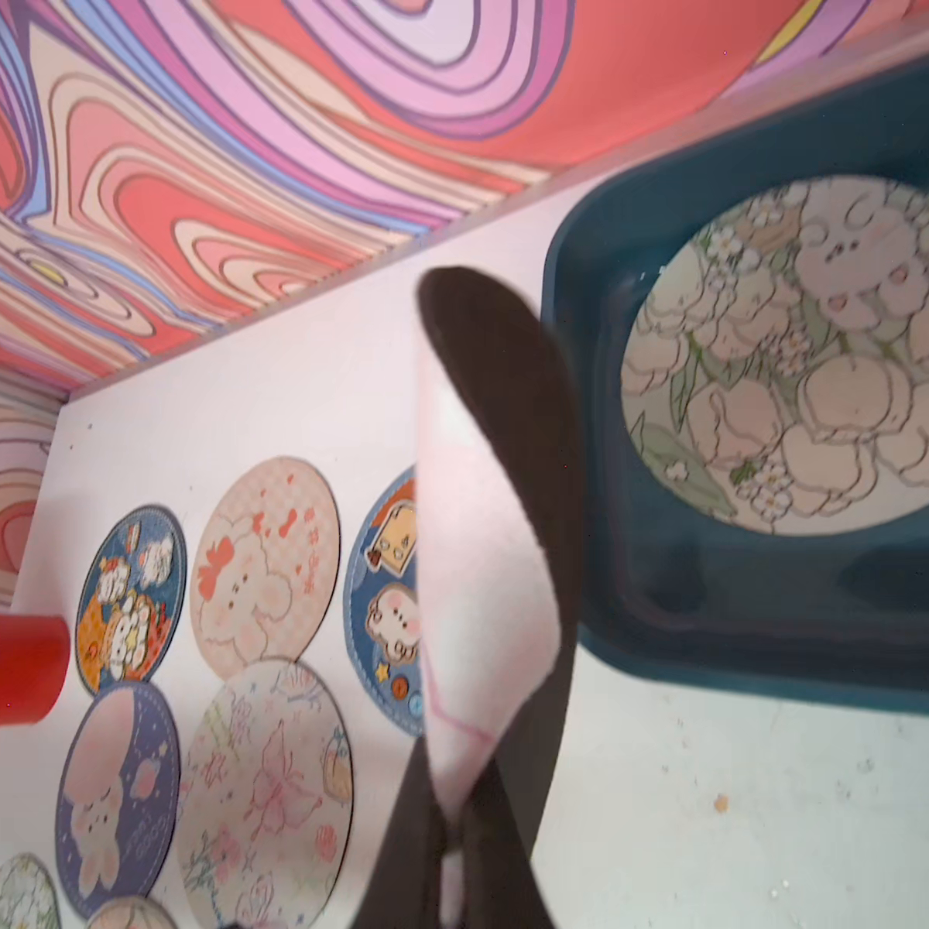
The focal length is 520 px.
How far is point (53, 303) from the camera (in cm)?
59.7
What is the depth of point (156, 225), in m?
0.494
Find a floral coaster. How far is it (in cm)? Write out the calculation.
Pixel: (832, 350)
Endpoints: (765, 192), (885, 521)
Size in pixels = sqrt((885 - 765)**2 + (521 - 192)**2) = 350 px
True size ~ 17.6 cm
Distance = focal length * true size / size in pixels = 520 * 17.6 / 350 = 26.1 cm
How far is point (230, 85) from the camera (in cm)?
37.9
